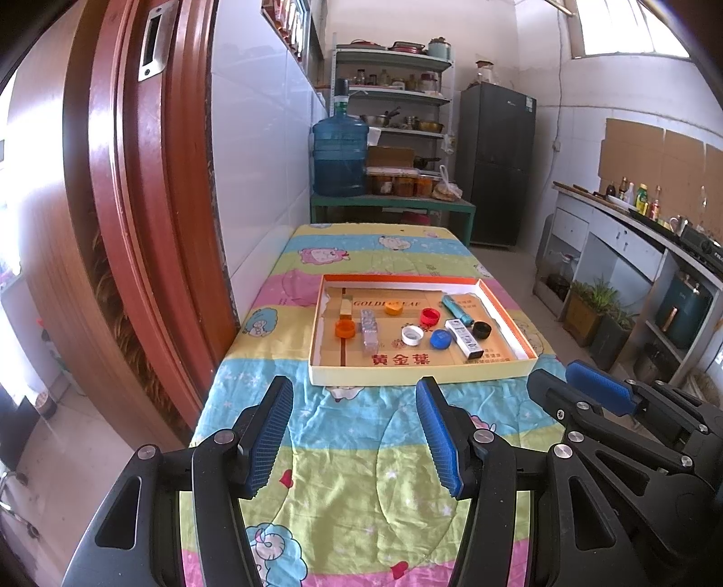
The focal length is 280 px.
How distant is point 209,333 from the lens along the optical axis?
333 mm

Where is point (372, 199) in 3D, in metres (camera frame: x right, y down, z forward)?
(0.074, -0.511, 1.230)

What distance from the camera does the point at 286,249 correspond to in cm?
67.8

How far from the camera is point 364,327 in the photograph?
38.5cm

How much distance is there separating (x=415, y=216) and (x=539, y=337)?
166.2 centimetres

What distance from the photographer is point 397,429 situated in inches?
10.77

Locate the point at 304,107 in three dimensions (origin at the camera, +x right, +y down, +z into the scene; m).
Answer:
(-0.201, -0.791, 0.869)

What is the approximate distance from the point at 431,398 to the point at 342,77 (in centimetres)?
270.1

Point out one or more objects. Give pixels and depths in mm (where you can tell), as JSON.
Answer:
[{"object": "blue water jug", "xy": [339, 156]}, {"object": "gold stick", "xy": [347, 306], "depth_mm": 430}, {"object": "dark fridge", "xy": [497, 163], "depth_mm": 1874}, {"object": "cartoon-print cloth", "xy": [362, 452], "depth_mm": 250}, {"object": "shallow cardboard tray", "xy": [420, 375]}, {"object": "white box", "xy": [463, 339], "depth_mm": 378}]

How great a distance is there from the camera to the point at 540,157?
1.831 metres

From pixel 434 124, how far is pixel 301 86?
157.7 cm

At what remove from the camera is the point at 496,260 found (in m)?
2.052

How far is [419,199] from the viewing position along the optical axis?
1.246 m

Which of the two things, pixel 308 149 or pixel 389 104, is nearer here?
pixel 308 149

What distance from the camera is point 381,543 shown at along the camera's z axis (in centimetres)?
17.1

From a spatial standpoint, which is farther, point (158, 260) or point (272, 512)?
point (158, 260)

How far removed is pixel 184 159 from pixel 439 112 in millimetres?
2626

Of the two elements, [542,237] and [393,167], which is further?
[542,237]
